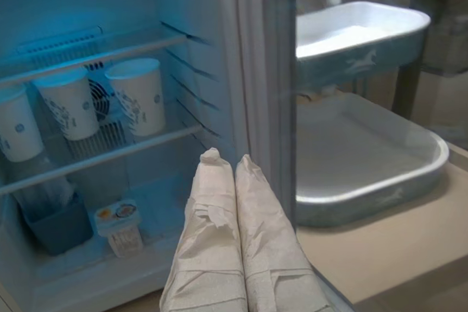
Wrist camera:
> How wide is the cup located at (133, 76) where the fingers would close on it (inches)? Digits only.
2.2
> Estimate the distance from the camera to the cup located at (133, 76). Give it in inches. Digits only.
17.2
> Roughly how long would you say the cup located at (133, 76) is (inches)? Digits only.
3.9
